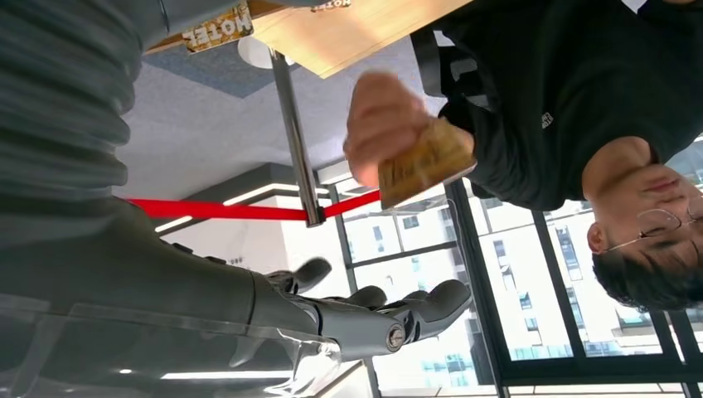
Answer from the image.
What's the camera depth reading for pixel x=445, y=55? 2.5 ft.
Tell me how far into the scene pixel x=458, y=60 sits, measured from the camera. 2.5 ft.
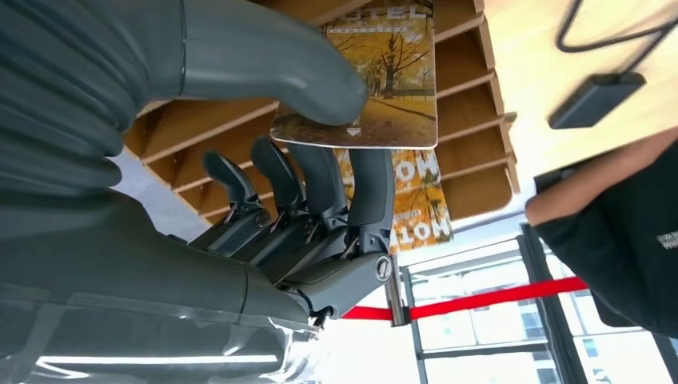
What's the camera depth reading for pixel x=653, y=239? 2.0 ft.
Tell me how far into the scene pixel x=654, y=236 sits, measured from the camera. 2.0 ft.
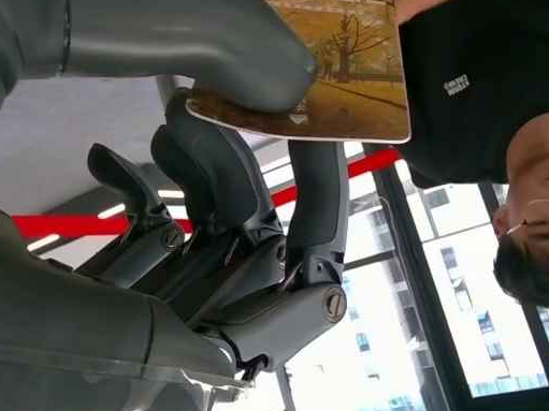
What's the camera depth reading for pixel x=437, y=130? 2.5 ft.
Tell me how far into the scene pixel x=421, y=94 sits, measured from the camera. 2.5 ft.
